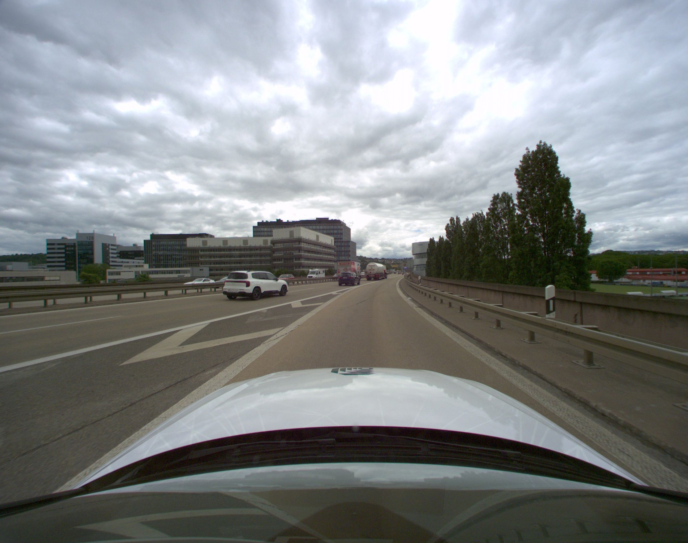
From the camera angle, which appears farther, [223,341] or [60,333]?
[60,333]

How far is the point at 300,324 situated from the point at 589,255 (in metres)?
29.1

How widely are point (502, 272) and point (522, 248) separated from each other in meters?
8.87

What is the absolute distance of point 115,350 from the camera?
5.17 meters

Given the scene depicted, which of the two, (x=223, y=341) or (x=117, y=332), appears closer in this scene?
(x=223, y=341)

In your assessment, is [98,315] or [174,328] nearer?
[174,328]

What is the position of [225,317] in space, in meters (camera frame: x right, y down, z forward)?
(-4.25, 1.62, 8.84)

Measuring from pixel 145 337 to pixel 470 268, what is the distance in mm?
48695

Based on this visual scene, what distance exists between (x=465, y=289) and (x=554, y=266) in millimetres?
21839

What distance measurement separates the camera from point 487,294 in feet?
30.7

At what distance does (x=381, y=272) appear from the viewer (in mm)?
54537

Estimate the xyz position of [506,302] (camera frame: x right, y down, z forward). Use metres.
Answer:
(4.95, 1.01, 8.10)

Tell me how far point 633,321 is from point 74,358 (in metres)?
9.67

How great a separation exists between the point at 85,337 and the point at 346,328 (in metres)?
6.30

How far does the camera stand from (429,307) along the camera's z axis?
10712 mm

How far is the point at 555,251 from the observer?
81.9ft

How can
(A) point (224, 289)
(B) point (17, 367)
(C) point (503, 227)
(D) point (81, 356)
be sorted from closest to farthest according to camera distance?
(B) point (17, 367)
(D) point (81, 356)
(A) point (224, 289)
(C) point (503, 227)

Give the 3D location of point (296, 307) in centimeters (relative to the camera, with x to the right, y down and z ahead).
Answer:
(-232, 165, 1135)

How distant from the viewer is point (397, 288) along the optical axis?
23383mm

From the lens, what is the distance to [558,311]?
5858 millimetres

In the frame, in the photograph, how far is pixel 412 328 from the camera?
7166mm

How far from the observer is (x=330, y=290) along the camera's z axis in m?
22.4

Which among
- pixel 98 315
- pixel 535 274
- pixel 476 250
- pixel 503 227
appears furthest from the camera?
pixel 476 250
